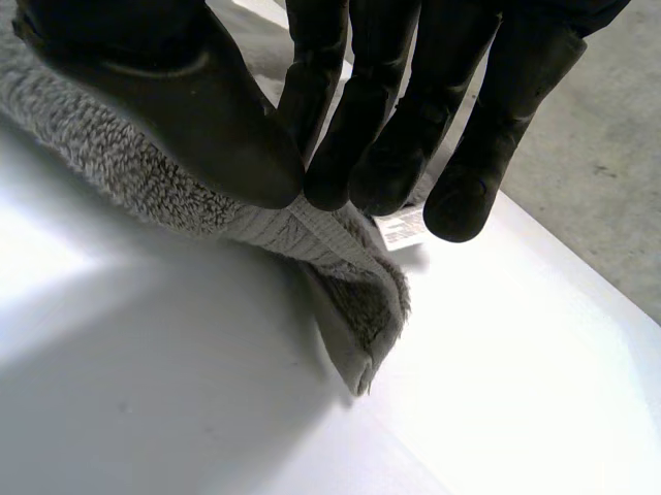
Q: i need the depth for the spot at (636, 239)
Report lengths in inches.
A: 21.8 in, roughly.
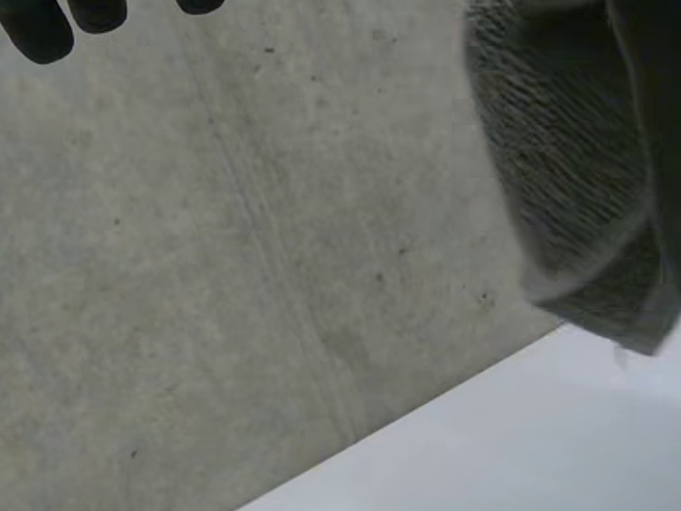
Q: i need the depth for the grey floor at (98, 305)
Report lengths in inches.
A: 24.0 in, roughly.
